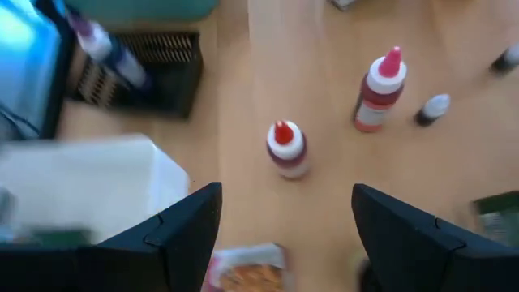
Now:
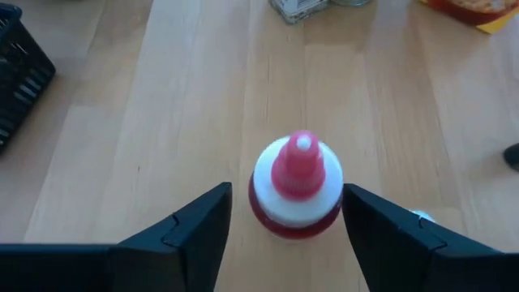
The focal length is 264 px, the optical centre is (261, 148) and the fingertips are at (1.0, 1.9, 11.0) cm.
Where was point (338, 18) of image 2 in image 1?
[374, 0]
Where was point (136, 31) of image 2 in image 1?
[243, 33]
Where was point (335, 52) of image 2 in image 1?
[376, 23]
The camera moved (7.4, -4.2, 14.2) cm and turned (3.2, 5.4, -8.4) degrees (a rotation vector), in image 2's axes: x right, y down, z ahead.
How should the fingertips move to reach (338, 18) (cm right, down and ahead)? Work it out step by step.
Match in image 1: (374, 0)
Lens distortion: small, but the point shifts too little to triangulate reliably
Depth by eye ~ 22.5 cm
Right of the camera ~ 6.6 cm
Down from the camera ~ -11.3 cm
From the fingertips = (right, down, depth) - fingertips = (6.6, -11.3, 22.5) - (1.0, 1.9, 11.0) = (5.6, -13.2, 11.5) cm
Would closing now pinch that exact spot? no
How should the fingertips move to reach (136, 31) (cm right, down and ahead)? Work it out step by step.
Match in image 1: (243, 33)
Lens distortion: small
Corrected for the turn = (243, 33) rotated by (-3.2, -5.4, 8.4) degrees = (234, 46)
Disparity in x = 234 - 136 = 98 px
Pixels from centre = 234 - 261 = -27 px
Depth = (focal length * move right - pixels from centre * move ahead) / disparity = (264 * 7.4 - (-27) * 14.2) / 98 = (1953.6 - (-383.4)) / 98 = 2337 / 98 = 23.8 cm
Right of the camera ~ -11.5 cm
Down from the camera ~ -10.7 cm
From the fingertips = (right, down, depth) - fingertips = (-11.5, -10.7, 23.8) - (1.0, 1.9, 11.0) = (-12.5, -12.6, 12.8) cm
Would closing now pinch that exact spot? no
